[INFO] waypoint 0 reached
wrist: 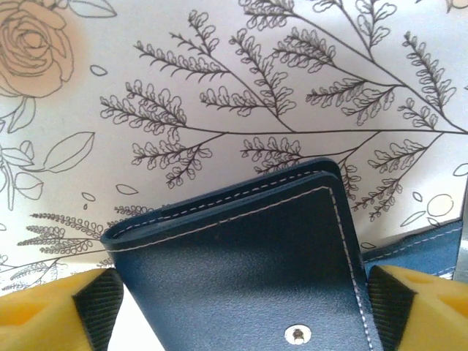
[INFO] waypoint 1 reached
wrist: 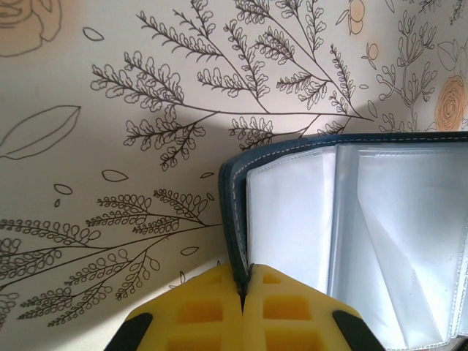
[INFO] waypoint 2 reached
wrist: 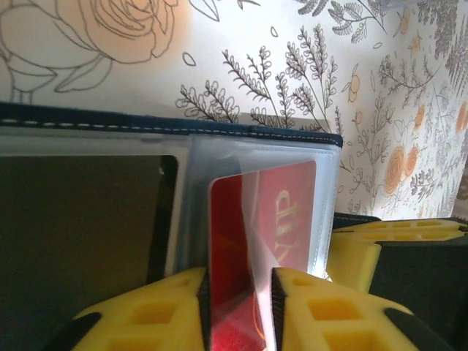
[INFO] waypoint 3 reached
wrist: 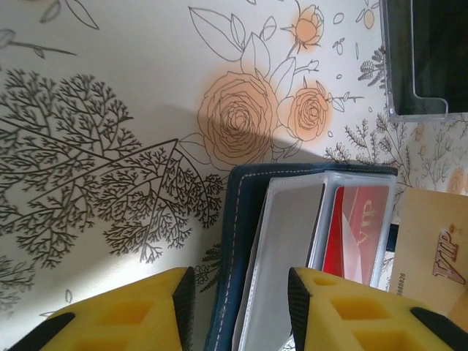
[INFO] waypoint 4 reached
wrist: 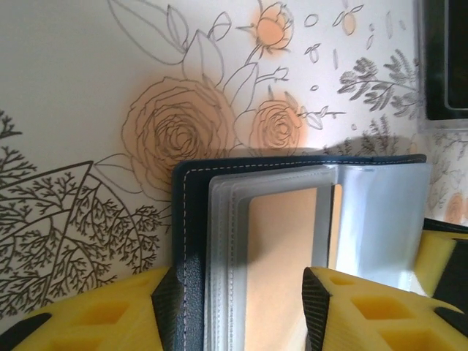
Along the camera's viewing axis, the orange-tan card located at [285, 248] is 10.5 cm out.
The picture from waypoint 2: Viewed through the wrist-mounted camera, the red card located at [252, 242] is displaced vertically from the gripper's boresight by 1.3 cm up.
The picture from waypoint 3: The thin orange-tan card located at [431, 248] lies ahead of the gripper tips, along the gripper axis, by 6.3 cm.
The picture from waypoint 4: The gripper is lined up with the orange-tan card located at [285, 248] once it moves 1.6 cm right and 0.2 cm up.
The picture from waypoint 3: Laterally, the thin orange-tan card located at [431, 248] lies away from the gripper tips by 11.4 cm right.
